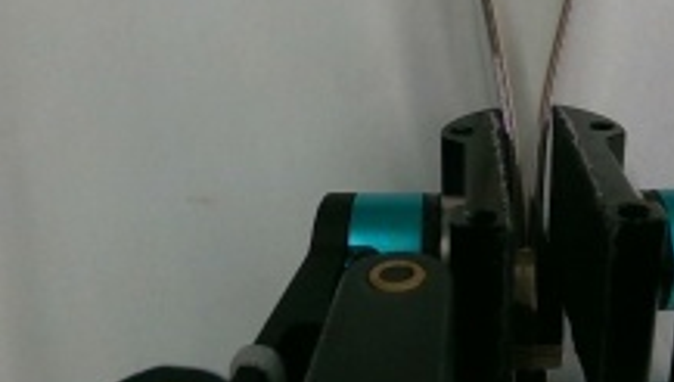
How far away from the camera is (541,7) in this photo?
0.382ft

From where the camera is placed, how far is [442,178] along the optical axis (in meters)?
0.092

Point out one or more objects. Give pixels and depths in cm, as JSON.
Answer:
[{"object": "white worktop", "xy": [184, 4], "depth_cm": 13.1}]

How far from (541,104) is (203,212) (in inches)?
2.33

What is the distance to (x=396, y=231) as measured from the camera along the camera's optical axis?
0.269 ft

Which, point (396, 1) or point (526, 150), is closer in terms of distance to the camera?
point (526, 150)

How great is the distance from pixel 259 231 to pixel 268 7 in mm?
42

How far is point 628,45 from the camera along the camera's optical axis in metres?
0.111

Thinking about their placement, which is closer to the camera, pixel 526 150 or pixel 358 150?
pixel 526 150

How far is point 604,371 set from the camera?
0.073 metres

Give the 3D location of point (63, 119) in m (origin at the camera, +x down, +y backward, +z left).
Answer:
(-0.013, -0.129, 0.048)

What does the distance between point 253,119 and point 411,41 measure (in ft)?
0.102

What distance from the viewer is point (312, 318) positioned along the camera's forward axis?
2.90 inches

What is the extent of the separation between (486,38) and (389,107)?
0.070 ft

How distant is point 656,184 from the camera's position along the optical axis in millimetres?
105

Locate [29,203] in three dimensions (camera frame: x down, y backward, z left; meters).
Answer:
(0.002, -0.127, 0.052)

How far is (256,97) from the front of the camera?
0.123 meters
